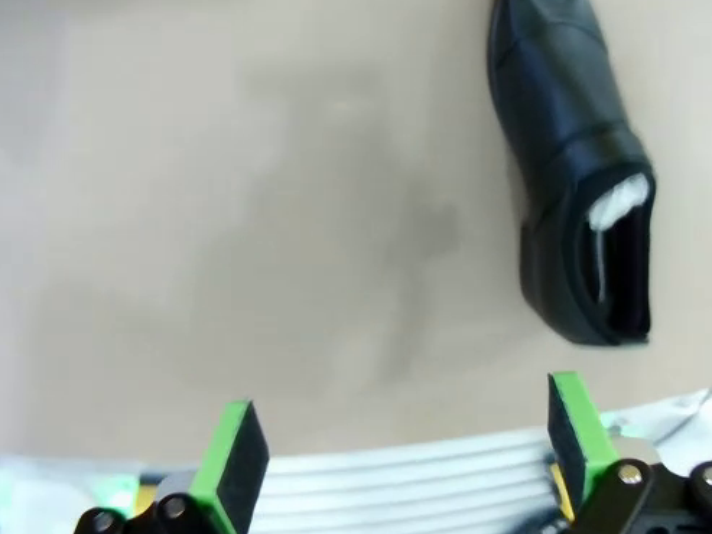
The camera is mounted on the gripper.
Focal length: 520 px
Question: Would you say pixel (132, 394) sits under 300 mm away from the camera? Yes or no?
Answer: No

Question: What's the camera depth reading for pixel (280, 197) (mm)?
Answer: ~333 mm

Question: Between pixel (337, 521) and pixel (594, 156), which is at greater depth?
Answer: Pixel (337, 521)

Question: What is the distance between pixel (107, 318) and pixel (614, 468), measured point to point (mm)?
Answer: ~332 mm

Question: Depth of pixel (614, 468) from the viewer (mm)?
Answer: ~90 mm

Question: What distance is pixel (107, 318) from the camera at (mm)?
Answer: ~336 mm

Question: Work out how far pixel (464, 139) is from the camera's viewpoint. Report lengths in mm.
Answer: ~341 mm

